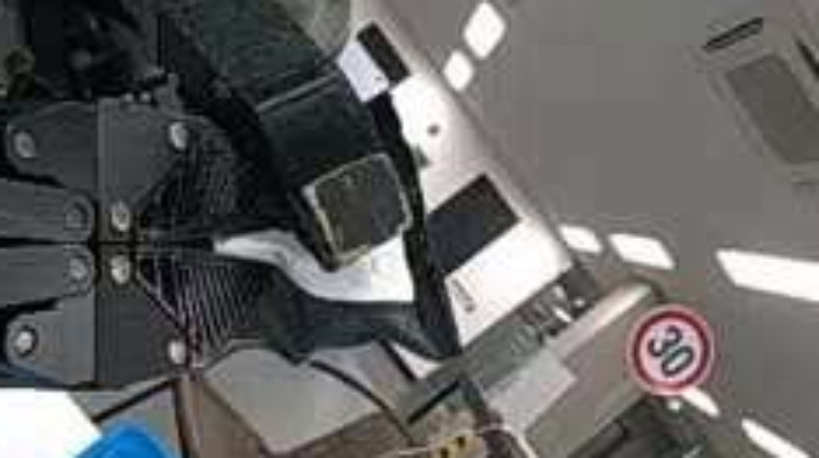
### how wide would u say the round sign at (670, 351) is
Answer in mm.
416 millimetres

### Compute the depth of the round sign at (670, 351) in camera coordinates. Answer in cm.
380.4 centimetres

